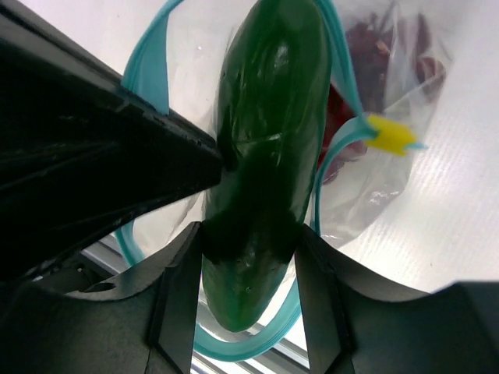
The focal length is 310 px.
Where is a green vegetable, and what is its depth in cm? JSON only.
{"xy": [276, 70], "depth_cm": 8.3}
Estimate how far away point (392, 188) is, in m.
0.22
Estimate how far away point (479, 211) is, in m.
0.20
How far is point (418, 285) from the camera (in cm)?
22.6
